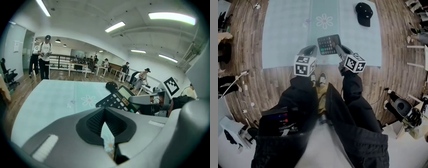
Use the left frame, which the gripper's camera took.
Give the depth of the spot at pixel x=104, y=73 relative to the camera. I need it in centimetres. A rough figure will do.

419cm, roughly.

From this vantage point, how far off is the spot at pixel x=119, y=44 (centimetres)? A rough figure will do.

Looks like 381cm.

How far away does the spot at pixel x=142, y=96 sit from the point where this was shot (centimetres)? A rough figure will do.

It's about 14cm away.

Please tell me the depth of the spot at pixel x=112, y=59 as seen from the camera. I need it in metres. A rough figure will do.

The spot at pixel x=112, y=59 sits about 5.89m away.

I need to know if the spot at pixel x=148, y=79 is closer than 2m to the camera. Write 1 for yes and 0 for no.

0

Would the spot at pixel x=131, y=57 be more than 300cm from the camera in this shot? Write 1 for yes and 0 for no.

1

